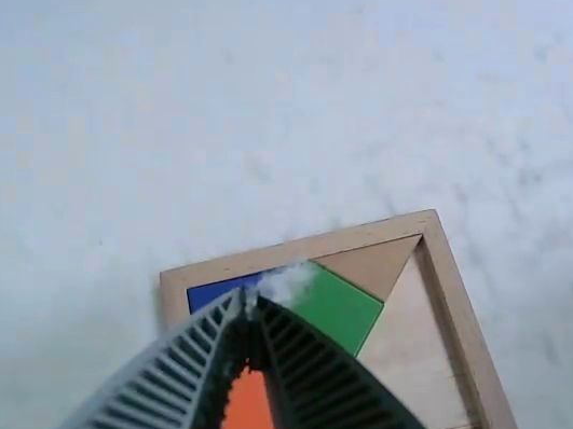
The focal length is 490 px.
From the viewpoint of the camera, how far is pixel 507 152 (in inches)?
8.21

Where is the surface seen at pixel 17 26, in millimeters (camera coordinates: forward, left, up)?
(228, 127, 89)

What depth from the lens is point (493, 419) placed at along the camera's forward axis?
0.169 meters

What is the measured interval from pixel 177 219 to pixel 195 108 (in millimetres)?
52

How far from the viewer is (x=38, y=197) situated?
0.200 m

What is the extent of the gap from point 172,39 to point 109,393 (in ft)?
0.590

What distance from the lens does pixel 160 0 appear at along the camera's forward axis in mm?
235

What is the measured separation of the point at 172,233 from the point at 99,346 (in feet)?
0.164

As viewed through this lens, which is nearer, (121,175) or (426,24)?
(121,175)

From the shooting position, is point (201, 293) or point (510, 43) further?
point (510, 43)

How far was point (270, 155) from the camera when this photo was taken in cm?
20.8

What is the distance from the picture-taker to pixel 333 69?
22.2cm

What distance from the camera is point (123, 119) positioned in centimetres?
21.3

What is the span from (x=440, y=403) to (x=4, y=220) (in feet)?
0.595

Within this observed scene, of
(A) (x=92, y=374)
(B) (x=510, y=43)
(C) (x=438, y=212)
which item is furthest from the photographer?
(B) (x=510, y=43)

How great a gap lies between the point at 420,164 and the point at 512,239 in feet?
0.150

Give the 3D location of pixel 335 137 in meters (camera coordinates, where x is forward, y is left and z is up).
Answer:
(0.211, -0.021, 0.033)

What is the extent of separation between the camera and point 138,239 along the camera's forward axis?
19.4 cm

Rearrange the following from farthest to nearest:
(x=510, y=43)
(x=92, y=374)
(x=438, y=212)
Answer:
1. (x=510, y=43)
2. (x=438, y=212)
3. (x=92, y=374)

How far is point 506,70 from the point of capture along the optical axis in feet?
0.725

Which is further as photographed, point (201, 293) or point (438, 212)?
point (438, 212)

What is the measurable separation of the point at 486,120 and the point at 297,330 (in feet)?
0.466

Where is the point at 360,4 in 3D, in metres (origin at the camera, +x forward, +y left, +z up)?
(0.234, -0.035, 0.099)
